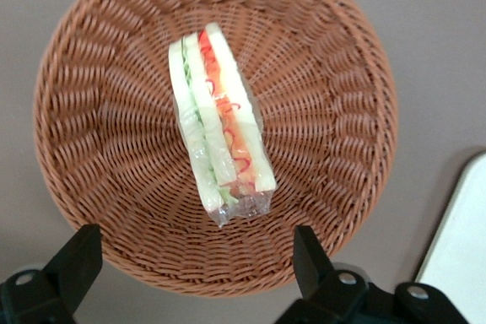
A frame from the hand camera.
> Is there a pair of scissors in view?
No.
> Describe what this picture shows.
A plastic-wrapped item sits in a round brown woven container on a grey surface, with two black gripper fingers at the bottom and part of a white object at the right edge.
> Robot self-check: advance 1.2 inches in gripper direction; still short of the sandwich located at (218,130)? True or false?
True
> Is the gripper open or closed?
It is open.
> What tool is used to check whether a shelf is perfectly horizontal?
A spirit level.
